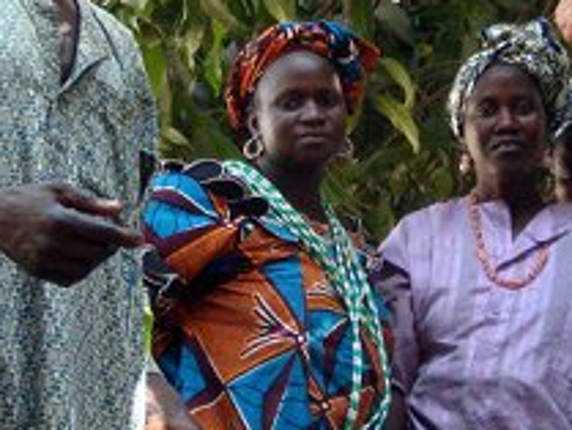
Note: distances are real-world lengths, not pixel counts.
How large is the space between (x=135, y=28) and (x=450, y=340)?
115 centimetres

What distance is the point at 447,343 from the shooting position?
419 centimetres

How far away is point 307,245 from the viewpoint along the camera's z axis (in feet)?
12.7

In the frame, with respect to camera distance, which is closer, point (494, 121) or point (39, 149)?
point (39, 149)

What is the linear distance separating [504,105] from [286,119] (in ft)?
1.86

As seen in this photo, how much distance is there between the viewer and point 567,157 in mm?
4744

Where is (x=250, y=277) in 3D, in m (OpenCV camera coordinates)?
(-0.07, 0.12, 3.80)

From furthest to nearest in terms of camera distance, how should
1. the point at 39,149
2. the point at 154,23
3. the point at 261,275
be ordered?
the point at 154,23 → the point at 261,275 → the point at 39,149

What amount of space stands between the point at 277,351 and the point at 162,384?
0.62 m

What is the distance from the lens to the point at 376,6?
16.4 ft

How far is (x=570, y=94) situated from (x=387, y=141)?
917 millimetres

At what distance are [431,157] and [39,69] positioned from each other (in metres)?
3.08

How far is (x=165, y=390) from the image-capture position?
3128 mm

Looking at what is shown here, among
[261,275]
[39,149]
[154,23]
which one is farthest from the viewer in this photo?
[154,23]

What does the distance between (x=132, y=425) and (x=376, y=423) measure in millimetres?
936

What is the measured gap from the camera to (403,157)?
5.72 m

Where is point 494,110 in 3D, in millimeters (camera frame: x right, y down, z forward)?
(447, -224, 4382)

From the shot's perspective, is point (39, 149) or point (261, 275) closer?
point (39, 149)

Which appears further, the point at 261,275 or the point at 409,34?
the point at 409,34

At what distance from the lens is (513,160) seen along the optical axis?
435 cm

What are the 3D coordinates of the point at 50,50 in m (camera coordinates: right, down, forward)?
(-0.34, -0.24, 2.93)

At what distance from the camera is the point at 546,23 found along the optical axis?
4551 mm

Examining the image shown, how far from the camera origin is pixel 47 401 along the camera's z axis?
279 cm
